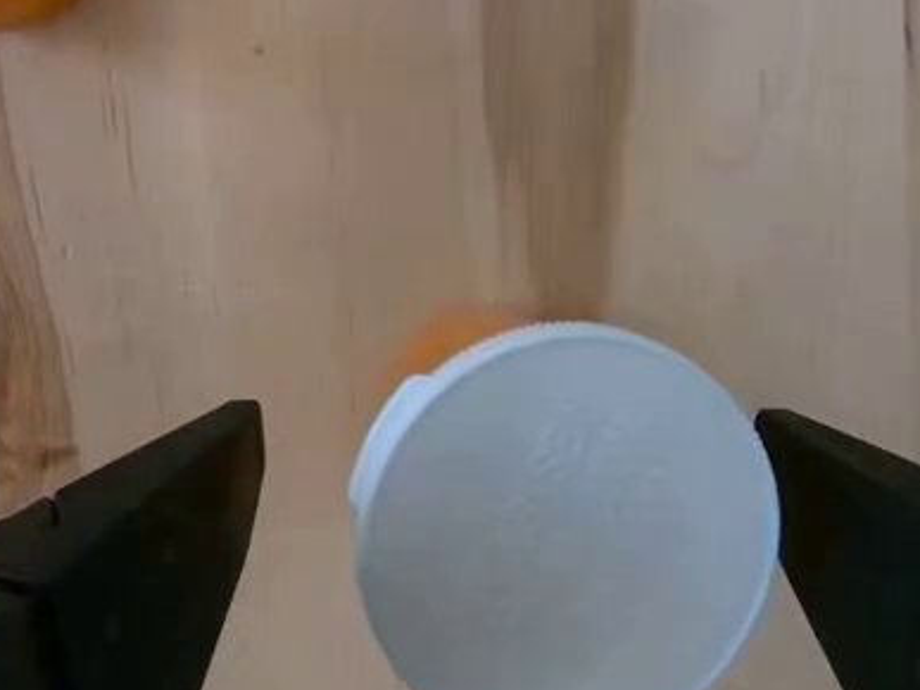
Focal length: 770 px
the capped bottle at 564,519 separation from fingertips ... 3 cm
